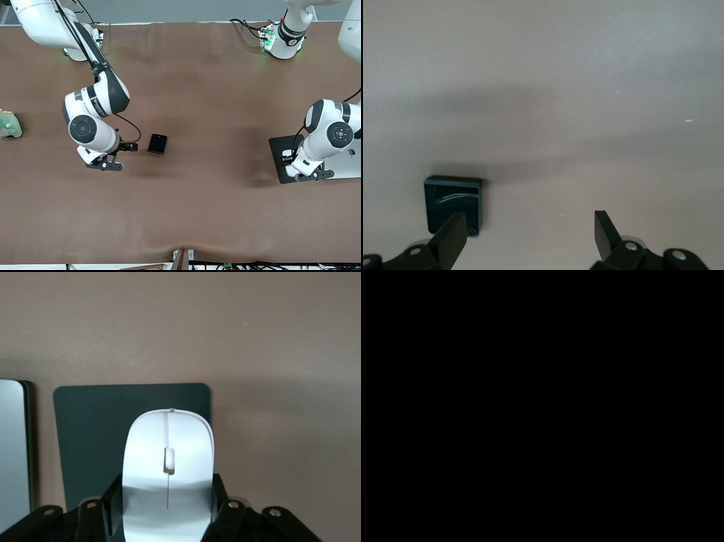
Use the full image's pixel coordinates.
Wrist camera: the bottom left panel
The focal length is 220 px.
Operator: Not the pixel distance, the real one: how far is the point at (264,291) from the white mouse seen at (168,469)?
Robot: roughly 18.2 cm
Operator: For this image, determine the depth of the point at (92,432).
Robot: Close to 22.7 cm.
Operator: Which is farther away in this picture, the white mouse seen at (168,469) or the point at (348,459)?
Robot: The point at (348,459).
